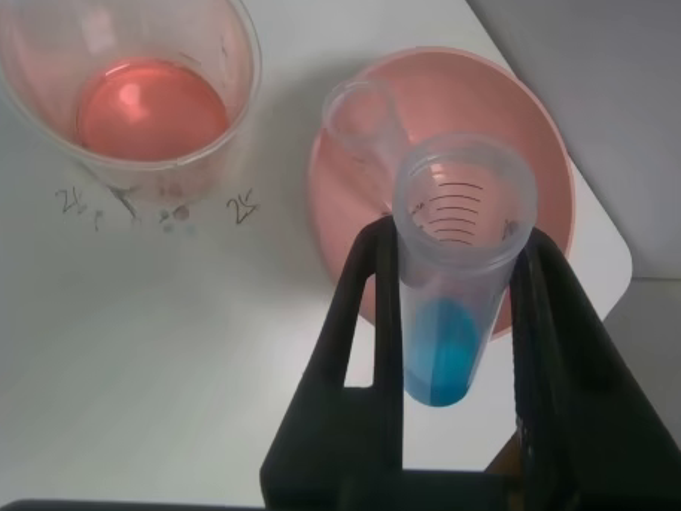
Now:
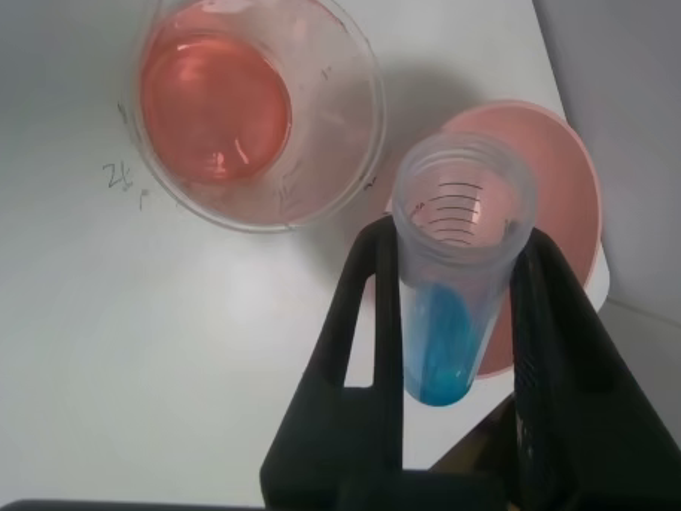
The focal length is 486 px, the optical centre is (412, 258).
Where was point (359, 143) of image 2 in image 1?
[310, 143]
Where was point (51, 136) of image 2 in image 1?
[6, 169]
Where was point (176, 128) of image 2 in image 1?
[122, 148]
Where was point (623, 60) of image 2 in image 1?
[557, 12]
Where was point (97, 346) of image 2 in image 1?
[67, 372]
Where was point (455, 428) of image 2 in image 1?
[484, 443]
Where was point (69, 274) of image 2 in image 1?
[32, 300]
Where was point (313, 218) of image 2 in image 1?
[275, 221]
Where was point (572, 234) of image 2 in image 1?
[548, 189]
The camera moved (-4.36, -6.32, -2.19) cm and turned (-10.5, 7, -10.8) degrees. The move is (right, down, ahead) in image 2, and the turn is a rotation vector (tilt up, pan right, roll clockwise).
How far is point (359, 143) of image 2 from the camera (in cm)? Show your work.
Match in image 1: (310, 143)
Lens distortion: small
Without the rotation = (310, 143) rotated by (10.5, -7, 10.8) degrees = (272, 13)
Parallax in y = 13 - 143 = -130 px
Pixels from centre = 13 - 258 = -245 px
Depth = (focal length · move down - pixels from centre · move ahead) / parallax = (486 · (-6.32) - (-245) · (-2.19)) / (-130) = (-3071.52 - 536.55) / (-130) = -3608.07 / (-130) = 27.8 cm
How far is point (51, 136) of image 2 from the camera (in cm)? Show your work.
Match in image 1: (6, 169)
Lens distortion: small
Without the rotation = (6, 169) rotated by (10.5, -7, 10.8) degrees = (-104, -44)
Parallax in y = -44 - 136 = -180 px
Pixels from centre = -44 - 258 = -302 px
Depth = (focal length · move down - pixels from centre · move ahead) / parallax = (486 · (-6.32) - (-302) · (-2.19)) / (-180) = (-3071.52 - 661.38) / (-180) = -3732.9 / (-180) = 20.7 cm
